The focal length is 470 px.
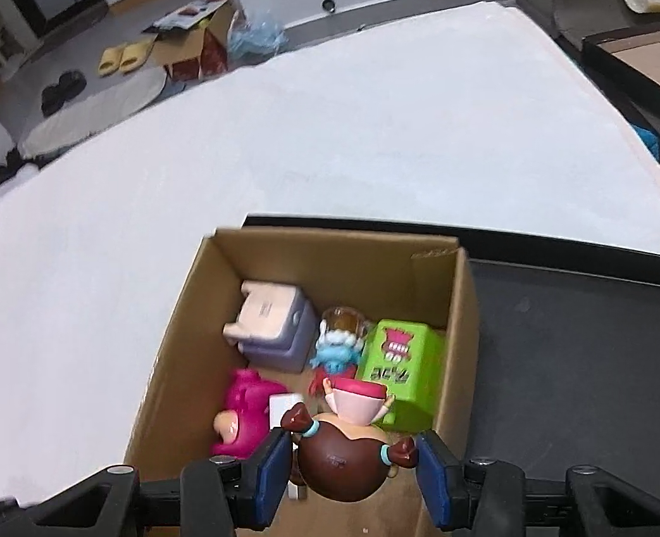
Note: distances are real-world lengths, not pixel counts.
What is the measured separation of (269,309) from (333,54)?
38.1 cm

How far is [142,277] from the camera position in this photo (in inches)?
16.45

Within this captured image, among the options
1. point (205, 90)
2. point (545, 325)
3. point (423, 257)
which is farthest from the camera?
point (205, 90)

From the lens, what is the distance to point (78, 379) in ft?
1.225

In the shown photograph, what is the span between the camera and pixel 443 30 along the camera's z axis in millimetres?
517

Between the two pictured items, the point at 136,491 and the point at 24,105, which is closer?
the point at 136,491

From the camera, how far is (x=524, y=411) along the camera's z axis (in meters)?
0.268

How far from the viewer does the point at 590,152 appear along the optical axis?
1.203ft

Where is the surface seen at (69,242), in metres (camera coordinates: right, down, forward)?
(-0.297, -0.038, 0.482)

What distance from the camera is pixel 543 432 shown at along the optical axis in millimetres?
257

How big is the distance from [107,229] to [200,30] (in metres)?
1.095

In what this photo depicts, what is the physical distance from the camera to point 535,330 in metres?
0.293

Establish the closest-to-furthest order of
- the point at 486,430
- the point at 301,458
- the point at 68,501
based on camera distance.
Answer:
the point at 68,501, the point at 301,458, the point at 486,430

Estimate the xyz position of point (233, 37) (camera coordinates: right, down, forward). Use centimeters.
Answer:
(-29.2, -69.8, 128.1)

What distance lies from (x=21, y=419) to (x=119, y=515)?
1.341ft

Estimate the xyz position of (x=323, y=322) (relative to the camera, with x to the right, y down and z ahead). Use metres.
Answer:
(-0.005, 0.036, 0.311)

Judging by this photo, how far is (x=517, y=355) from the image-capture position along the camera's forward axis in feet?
0.946

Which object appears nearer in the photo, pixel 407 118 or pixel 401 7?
pixel 407 118

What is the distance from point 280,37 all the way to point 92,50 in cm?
131.3

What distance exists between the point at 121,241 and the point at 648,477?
1.634 feet

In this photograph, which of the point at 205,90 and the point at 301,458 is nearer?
the point at 301,458

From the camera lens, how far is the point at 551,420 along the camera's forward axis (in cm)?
26.0

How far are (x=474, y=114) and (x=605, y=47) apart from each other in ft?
0.789
